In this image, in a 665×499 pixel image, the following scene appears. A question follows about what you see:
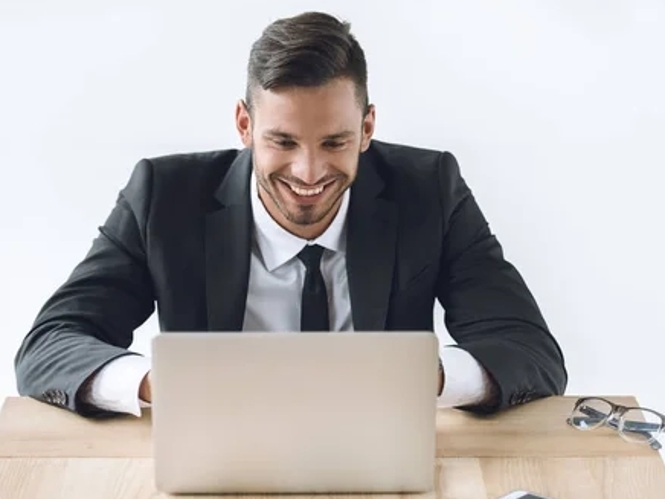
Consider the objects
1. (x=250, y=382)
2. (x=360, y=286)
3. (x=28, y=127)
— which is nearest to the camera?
(x=250, y=382)

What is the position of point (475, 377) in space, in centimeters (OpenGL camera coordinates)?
(24, -22, -240)

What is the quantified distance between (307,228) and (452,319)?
1.14ft

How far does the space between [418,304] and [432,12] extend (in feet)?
5.51

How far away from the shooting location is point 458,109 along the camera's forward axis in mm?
4418

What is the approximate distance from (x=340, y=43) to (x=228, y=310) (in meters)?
0.58

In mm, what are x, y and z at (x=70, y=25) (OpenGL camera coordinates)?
(-796, 682, -4343)

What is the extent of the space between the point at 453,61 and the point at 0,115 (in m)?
1.40

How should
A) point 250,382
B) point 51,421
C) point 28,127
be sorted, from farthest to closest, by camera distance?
point 28,127, point 51,421, point 250,382

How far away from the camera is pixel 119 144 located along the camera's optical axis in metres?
4.36

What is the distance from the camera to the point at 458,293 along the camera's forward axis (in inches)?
115

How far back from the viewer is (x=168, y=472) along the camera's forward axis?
207 centimetres

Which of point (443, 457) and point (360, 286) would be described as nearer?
point (443, 457)

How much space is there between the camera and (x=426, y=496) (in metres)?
2.10

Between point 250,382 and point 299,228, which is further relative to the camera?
point 299,228

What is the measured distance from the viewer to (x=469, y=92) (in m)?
4.42

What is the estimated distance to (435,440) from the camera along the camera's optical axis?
221cm

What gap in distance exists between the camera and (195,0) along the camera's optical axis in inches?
171

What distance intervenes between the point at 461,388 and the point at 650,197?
88.9 inches

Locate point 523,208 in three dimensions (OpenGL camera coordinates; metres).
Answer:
(0.60, 0.13, -4.46)

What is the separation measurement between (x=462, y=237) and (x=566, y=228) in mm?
1570

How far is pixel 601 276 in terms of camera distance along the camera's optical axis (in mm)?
4459

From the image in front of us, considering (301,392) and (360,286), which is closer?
(301,392)
